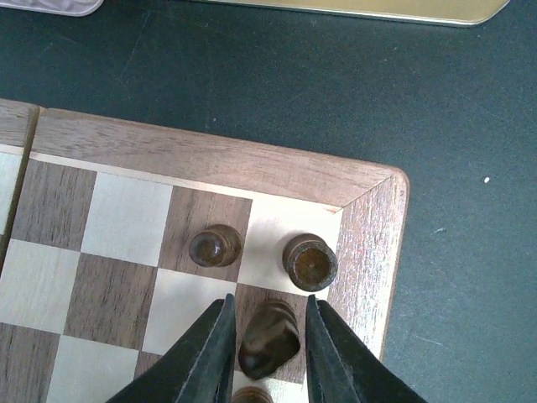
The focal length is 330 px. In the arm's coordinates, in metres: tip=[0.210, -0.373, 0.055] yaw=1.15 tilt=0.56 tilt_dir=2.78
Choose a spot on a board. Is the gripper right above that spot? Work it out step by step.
Board: at (103, 289)
Spot straight below the gripper: (272, 317)
Gap right in the image ≈ -0.062 m
Gap up in the image ≈ 0.004 m
Image right, in the arm's axes = (cos(yaw), sin(yaw)) = (cos(1.15), sin(1.15)) = (0.408, 0.913)
Image up, in the arm's axes = (-sin(yaw), cos(yaw)) = (-0.913, 0.408)
Move = gap right × image right + gap up × image up = -0.062 × (0.408, 0.913) + 0.004 × (-0.913, 0.408) = (-0.029, -0.055) m
Goal = tip + move = (0.210, -0.373) + (-0.029, -0.055) = (0.181, -0.428) m
Length of the move = √((-0.029)² + (-0.055)²) = 0.062 m
Lined up (within 0.02 m)? 0.062 ≥ 0.02, so no
